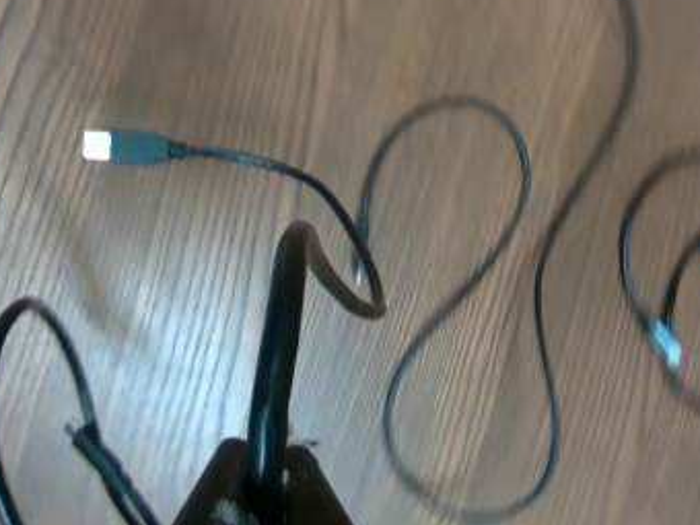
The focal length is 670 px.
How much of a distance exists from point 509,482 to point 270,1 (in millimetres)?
350

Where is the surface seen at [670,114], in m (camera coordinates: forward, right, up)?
(0.480, 0.217, 0.102)

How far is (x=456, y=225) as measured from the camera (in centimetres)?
43.8

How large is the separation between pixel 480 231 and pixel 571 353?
0.11m

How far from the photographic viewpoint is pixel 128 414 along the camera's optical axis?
0.38 m

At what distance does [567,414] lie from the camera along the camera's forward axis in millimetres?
482

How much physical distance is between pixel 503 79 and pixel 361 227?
0.13 m

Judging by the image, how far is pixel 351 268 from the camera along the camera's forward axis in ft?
1.37

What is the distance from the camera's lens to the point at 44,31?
0.34 meters

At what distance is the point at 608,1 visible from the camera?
0.46 metres

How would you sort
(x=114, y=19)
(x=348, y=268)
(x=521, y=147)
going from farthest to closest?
(x=521, y=147) → (x=348, y=268) → (x=114, y=19)

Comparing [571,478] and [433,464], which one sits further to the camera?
[571,478]

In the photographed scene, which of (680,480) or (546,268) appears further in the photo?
(680,480)

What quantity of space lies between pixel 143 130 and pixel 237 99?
58 millimetres

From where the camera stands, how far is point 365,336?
0.43 m

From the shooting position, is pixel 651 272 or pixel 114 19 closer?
pixel 114 19

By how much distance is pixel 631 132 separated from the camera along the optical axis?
472mm

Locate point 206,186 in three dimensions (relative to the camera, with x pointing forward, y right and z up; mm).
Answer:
(383, -84, 44)

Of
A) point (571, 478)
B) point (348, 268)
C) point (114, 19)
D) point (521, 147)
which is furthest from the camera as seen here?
point (571, 478)

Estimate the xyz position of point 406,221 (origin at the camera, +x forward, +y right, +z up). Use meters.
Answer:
(0.426, 0.034, 0.026)

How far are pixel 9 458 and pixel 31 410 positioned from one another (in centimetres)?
3.0

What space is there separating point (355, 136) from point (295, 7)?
0.276 feet

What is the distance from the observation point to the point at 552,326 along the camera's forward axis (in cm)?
47.0
